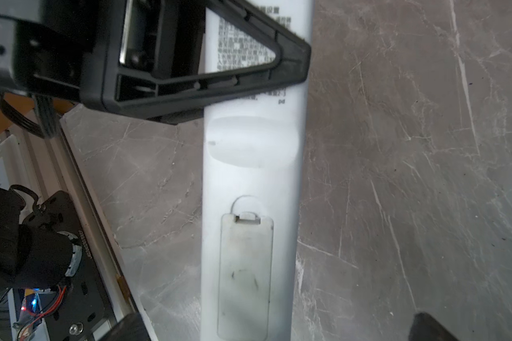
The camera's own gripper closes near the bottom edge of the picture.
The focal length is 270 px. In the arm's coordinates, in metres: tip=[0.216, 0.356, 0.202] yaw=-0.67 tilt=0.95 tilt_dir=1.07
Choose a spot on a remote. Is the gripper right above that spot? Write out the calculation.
Remote: at (251, 232)
Going straight down, the gripper lands at: (323, 319)
Error right in the picture: about -0.016 m
Error up in the picture: about 0.037 m
Picture right, in the arm's axes = (cos(yaw), sin(yaw)) = (cos(-0.67), sin(-0.67)) = (0.784, -0.621)
Picture up, in the arm's axes = (-sin(yaw), cos(yaw)) = (0.621, 0.784)
Move = error right * picture right + error up * picture up = -0.016 * (0.784, -0.621) + 0.037 * (0.621, 0.784) = (0.010, 0.039) m
Target = tip + move = (0.216, 0.356) + (0.010, 0.039) = (0.226, 0.395) m
Distance to move = sqrt(0.010^2 + 0.039^2) = 0.040 m
Lined up (within 0.02 m)? 0.040 >= 0.02, so no
